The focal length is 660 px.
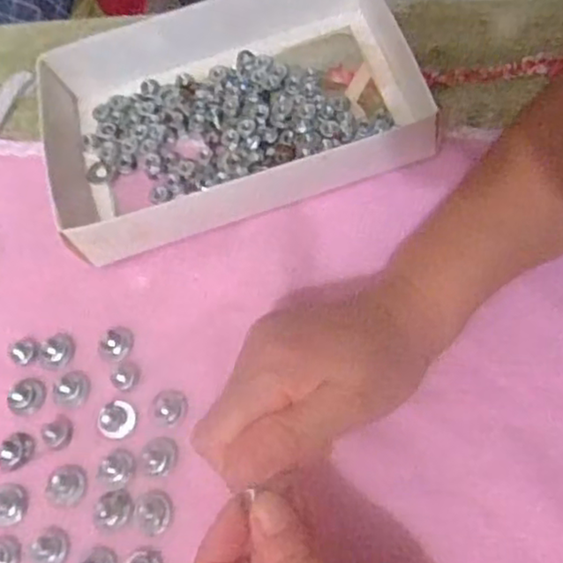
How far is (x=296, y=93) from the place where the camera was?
40.2 cm

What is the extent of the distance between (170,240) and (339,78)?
5.85 inches

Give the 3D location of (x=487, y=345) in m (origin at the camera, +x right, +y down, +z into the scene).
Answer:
(0.102, 0.031, 0.315)

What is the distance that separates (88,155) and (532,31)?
11.38 inches

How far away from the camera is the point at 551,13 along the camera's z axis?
40.1 cm

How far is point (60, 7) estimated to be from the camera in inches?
32.60

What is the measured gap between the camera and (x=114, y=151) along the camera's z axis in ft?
1.342

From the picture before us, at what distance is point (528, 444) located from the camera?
295mm

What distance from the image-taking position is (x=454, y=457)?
298 mm

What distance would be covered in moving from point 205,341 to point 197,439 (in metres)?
0.087

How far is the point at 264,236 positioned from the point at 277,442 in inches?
5.61

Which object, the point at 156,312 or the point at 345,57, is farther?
the point at 345,57

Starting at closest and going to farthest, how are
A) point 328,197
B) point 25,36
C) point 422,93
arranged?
1. point 422,93
2. point 328,197
3. point 25,36

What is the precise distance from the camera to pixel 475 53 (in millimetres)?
398

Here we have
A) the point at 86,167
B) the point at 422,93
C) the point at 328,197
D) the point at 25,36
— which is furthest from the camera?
the point at 25,36

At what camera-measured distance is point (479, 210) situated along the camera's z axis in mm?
293

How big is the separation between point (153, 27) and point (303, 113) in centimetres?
10.4

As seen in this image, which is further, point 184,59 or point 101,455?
point 184,59

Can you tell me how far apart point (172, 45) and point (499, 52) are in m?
0.206

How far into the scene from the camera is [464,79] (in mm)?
388

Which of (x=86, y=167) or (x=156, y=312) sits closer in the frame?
(x=156, y=312)

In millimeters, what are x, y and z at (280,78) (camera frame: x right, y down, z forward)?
(0, -128, 410)

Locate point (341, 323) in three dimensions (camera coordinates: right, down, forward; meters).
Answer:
(0.025, 0.017, 0.265)
